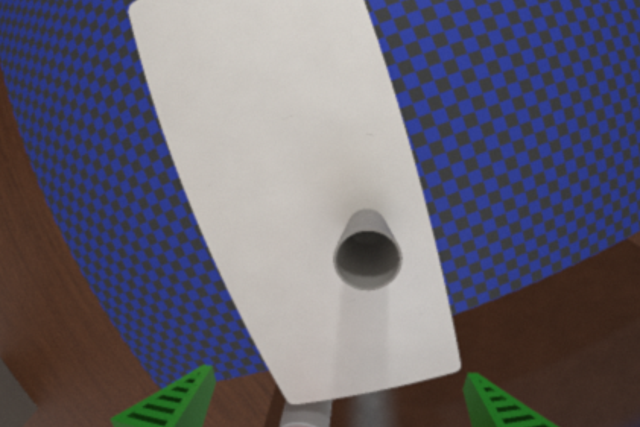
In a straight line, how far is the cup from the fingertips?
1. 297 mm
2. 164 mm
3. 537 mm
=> 1.
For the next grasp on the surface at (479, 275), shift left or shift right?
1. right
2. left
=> 1.
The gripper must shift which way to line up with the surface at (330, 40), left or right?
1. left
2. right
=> 1.
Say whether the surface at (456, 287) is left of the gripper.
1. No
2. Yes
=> 1.
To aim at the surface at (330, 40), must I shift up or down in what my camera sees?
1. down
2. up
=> 2.
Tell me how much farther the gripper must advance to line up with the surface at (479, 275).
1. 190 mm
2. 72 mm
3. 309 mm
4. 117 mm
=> 3.
